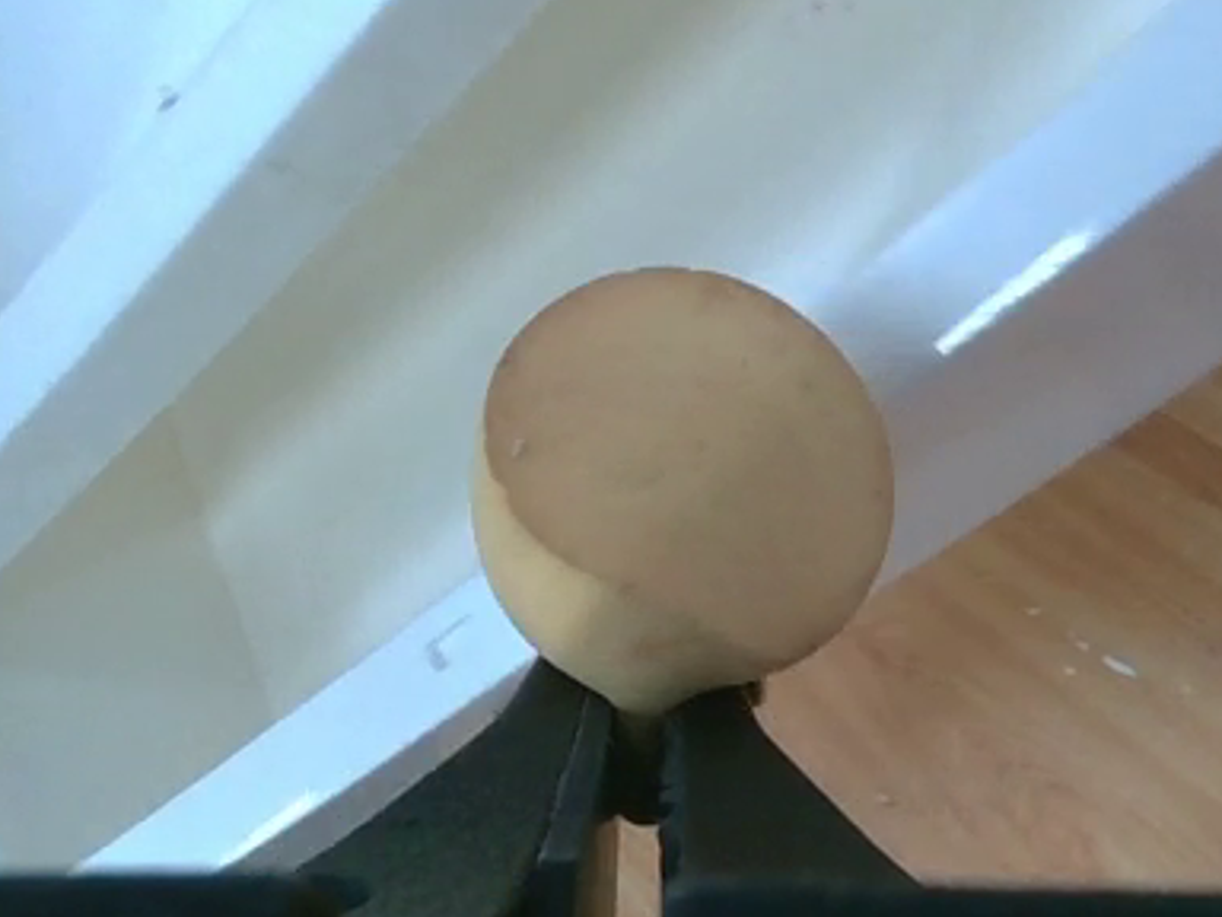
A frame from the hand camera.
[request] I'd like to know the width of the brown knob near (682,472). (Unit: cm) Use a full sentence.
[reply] For the brown knob near (682,472), the width is 3.6 cm.
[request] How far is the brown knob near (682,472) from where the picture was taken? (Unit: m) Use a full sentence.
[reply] The camera is separated from the brown knob near (682,472) by 0.116 m.
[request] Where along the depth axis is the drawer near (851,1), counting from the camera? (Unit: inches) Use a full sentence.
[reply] The distance from the camera to the drawer near (851,1) is 8.6 in.
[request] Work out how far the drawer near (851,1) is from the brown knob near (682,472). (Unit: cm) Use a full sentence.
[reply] The brown knob near (682,472) lies at a distance from the drawer near (851,1) of about 12.9 cm.
